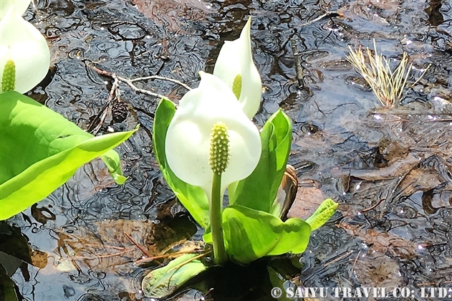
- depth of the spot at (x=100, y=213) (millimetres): 905
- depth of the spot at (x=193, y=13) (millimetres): 1276
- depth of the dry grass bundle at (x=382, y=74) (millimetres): 1076
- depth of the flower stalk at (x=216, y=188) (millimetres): 771
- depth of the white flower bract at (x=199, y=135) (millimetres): 742
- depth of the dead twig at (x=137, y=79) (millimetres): 1082
